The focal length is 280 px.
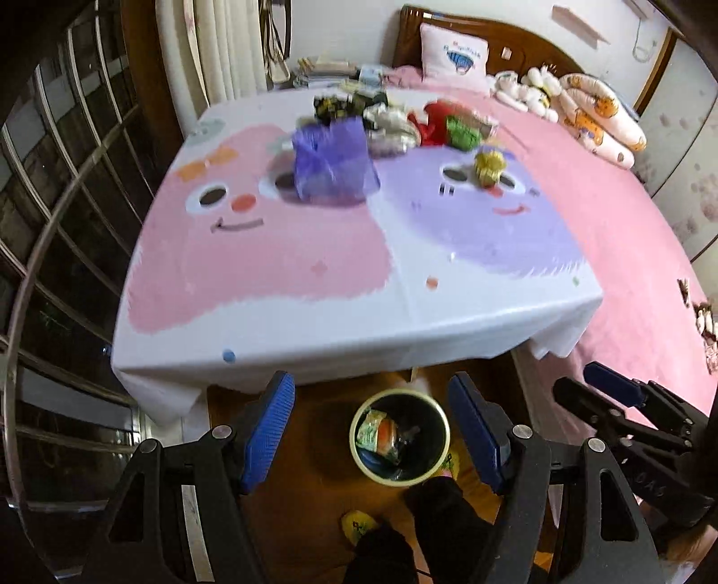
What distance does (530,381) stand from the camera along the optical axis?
0.602 m

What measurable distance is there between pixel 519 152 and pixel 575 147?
2.390 ft

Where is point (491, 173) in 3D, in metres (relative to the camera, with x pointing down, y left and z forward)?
(-0.212, -0.189, 0.372)

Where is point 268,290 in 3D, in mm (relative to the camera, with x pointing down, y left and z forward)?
(-17, 106, 271)

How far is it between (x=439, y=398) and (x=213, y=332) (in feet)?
2.663

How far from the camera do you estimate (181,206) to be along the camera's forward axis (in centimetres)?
31.8

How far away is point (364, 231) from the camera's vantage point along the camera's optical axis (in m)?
0.318

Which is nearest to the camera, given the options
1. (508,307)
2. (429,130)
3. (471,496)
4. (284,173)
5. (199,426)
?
(508,307)

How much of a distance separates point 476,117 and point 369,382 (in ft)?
2.694

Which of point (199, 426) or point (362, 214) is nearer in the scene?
point (362, 214)

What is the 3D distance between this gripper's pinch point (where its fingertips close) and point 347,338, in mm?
129

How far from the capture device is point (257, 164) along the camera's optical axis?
14.46 inches

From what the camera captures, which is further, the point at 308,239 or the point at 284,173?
the point at 284,173

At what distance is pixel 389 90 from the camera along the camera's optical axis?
57.6 cm

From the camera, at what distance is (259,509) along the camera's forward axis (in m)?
0.645

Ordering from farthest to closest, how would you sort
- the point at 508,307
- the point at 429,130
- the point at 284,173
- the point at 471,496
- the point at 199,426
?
the point at 471,496 > the point at 199,426 > the point at 429,130 > the point at 284,173 > the point at 508,307

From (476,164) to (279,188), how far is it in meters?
0.307

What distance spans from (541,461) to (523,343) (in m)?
0.657

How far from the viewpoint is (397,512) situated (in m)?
0.699

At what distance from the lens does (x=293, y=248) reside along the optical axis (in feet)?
0.976

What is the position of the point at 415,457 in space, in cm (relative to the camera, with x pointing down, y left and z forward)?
(42.5, -12.5, 69.6)

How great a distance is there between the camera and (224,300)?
0.854 ft

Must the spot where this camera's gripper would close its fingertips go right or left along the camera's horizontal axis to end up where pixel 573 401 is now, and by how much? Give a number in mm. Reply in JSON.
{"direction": "right", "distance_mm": 124}

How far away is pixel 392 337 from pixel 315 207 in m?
0.192

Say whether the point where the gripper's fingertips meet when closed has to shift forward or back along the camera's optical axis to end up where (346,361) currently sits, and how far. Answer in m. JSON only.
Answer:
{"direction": "forward", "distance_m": 0.149}

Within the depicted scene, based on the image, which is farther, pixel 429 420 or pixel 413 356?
pixel 429 420

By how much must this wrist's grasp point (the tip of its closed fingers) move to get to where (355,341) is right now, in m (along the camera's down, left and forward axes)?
(-0.003, 0.015, 0.127)
